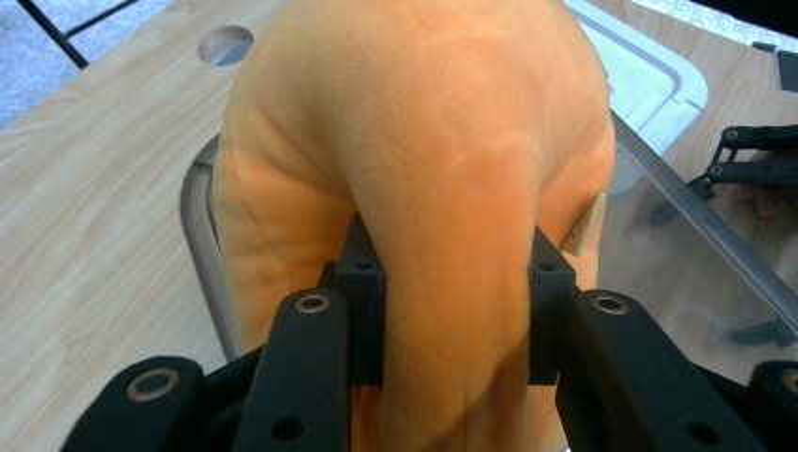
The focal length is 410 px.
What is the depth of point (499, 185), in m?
0.07
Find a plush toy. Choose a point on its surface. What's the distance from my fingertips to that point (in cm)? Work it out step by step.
Where the fingertips would meet: pixel (433, 253), depth ≈ 11.4 cm
Plush toy: pixel (424, 177), depth ≈ 7.5 cm
Ahead = object depth - fingertip depth = 7.5 - 11.4 = -3.9 cm
Right of the fingertips ≈ -0.5 cm
Down from the fingertips ≈ -1.6 cm
Total distance = sqrt(ahead^2 + right^2 + down^2) = sqrt((-3.9)^2 + (-0.5)^2 + (-1.6)^2) = 4.2 cm
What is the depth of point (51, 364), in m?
0.25
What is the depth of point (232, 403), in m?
0.07
